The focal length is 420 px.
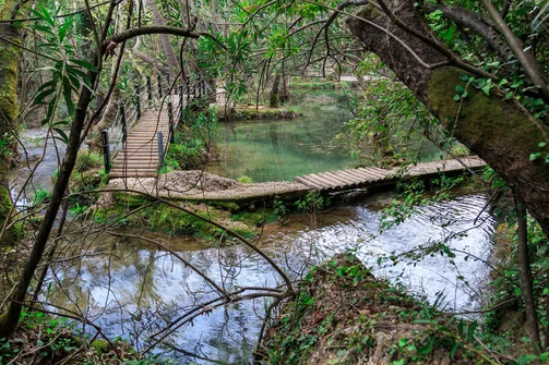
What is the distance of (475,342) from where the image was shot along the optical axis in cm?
213

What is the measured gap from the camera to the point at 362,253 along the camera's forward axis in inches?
228

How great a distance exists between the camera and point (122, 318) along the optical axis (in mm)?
4520

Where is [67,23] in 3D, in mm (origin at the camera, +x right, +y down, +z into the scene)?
(-791, -608, 1584)

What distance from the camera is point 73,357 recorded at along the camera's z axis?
9.79ft

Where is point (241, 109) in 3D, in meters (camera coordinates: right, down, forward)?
(-1.38, -3.10, 17.67)

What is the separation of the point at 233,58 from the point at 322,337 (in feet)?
6.56

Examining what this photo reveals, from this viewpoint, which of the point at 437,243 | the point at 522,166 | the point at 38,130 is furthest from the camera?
the point at 38,130

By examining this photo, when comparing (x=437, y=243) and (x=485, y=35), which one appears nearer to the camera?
(x=485, y=35)

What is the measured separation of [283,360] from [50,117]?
7.65 feet

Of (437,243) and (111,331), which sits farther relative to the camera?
(111,331)

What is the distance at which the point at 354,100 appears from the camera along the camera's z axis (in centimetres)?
651

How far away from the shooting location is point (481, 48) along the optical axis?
2.93 meters

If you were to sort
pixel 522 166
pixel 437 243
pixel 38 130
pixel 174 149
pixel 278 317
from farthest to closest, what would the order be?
pixel 38 130 → pixel 174 149 → pixel 278 317 → pixel 437 243 → pixel 522 166

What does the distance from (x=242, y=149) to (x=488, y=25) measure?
36.8 ft

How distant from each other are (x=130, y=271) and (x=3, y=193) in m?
2.09

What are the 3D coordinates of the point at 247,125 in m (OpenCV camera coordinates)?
(-1.09, -2.28, 16.75)

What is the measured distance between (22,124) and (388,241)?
16.4ft

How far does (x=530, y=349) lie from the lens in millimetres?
2149

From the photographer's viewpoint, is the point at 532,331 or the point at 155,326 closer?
the point at 532,331

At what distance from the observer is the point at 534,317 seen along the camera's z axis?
2126 millimetres

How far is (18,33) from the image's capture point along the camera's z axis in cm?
415

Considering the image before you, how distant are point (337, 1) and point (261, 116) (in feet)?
47.7
